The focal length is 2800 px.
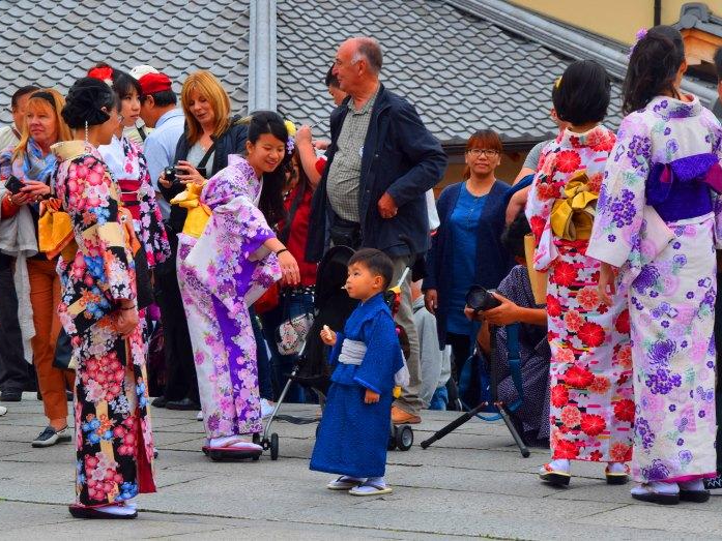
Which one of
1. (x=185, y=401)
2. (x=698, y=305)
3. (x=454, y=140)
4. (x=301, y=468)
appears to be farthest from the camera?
(x=454, y=140)

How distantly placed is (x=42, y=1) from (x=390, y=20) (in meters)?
3.73

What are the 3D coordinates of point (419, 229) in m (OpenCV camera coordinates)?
(0.32, -0.23, 15.50)

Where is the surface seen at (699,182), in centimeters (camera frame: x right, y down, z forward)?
(143, -37, 1182)

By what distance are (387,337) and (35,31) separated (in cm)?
1672

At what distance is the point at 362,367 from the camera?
12.4 meters

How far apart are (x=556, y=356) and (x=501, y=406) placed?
2.21 m

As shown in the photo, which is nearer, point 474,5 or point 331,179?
point 331,179

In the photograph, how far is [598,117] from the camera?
12628mm

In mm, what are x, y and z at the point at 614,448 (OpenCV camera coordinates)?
(1135, 797, 12508)

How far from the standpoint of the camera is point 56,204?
1222cm

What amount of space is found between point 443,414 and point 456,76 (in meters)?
11.3

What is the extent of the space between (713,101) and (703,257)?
659 inches

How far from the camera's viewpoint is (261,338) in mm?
16990

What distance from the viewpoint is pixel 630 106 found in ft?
39.8

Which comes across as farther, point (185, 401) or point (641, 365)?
point (185, 401)

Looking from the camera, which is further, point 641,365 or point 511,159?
point 511,159

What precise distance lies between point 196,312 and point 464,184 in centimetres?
458

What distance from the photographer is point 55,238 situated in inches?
478

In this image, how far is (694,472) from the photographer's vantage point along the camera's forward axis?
1169 cm

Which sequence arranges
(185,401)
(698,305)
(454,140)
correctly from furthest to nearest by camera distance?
1. (454,140)
2. (185,401)
3. (698,305)

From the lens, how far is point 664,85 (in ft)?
39.3

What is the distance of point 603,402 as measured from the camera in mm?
12454
